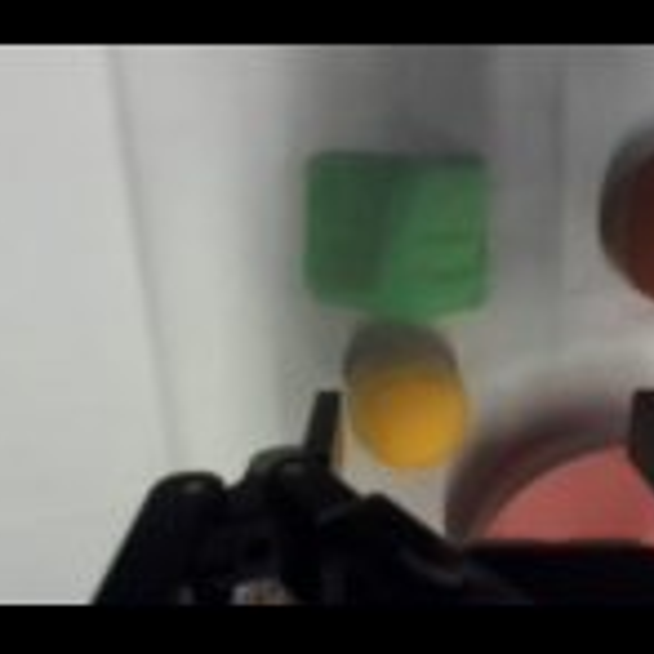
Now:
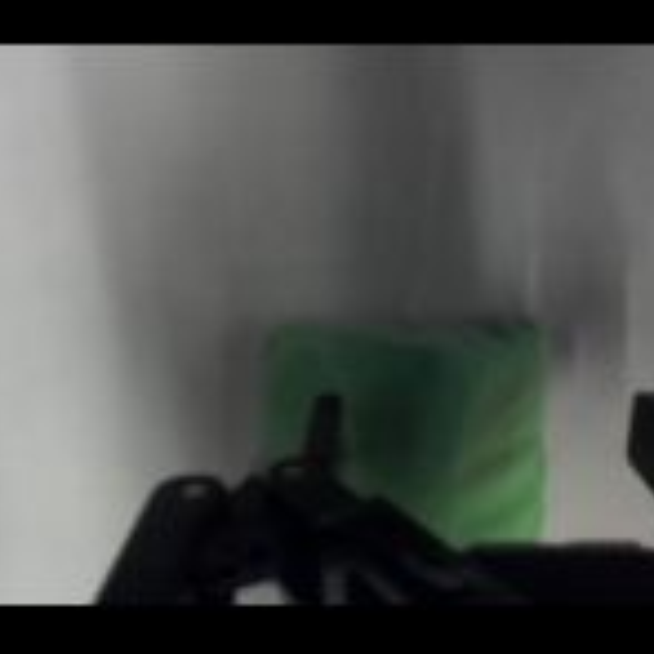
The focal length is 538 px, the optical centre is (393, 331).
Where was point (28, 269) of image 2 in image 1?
[178, 122]
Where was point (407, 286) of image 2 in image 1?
[400, 139]
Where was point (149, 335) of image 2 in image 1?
[244, 165]
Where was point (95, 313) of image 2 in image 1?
[214, 150]
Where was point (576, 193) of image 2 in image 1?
[513, 77]
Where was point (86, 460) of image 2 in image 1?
[209, 241]
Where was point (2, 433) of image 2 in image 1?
[163, 222]
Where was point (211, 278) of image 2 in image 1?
[280, 130]
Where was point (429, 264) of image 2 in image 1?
[414, 124]
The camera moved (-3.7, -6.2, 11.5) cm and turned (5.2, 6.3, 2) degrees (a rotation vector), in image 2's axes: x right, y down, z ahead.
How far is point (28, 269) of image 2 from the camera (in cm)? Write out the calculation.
In image 1: (178, 122)
Lens distortion: small
With the camera's turn undone = (178, 122) rotated by (-5.2, -6.3, -2) degrees = (107, 176)
Parallax in y = 176 - 269 = -93 px
Pixels from centre = 176 - 331 = -155 px
Depth = (focal length * move down - pixels from centre * move ahead) / parallax = (538 * (-6.2) - (-155) * 11.5) / (-93) = (-3335.6 - (-1782.5)) / (-93) = -1553.1 / (-93) = 16.7 cm
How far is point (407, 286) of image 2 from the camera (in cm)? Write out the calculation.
In image 1: (400, 139)
Lens distortion: small
With the camera's turn undone = (400, 139) rotated by (-5.2, -6.3, -2) degrees = (336, 193)
Parallax in y = 193 - 286 = -93 px
Pixels from centre = 193 - 331 = -138 px
Depth = (focal length * move down - pixels from centre * move ahead) / parallax = (538 * (-6.2) - (-138) * 11.5) / (-93) = (-3335.6 - (-1587)) / (-93) = -1748.6 / (-93) = 18.8 cm
